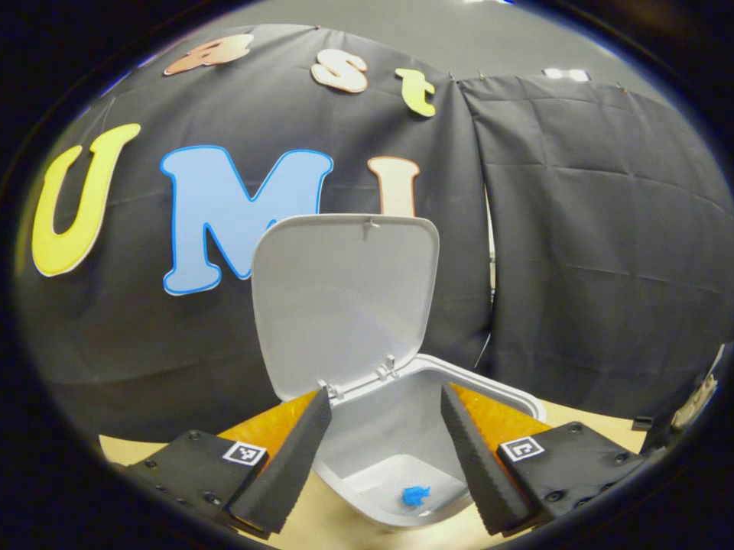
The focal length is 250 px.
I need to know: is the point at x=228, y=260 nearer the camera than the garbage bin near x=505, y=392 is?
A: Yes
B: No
B

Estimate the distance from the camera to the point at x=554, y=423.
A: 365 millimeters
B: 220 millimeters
A

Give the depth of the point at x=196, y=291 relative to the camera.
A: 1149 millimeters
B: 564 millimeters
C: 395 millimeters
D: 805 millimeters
C

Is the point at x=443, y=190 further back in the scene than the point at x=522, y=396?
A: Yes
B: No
A

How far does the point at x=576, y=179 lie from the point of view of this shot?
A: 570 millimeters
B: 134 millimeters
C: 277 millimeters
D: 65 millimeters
A

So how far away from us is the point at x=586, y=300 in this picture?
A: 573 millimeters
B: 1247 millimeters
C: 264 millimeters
A

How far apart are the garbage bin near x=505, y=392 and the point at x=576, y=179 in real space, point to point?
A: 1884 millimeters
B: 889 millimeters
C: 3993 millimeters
B

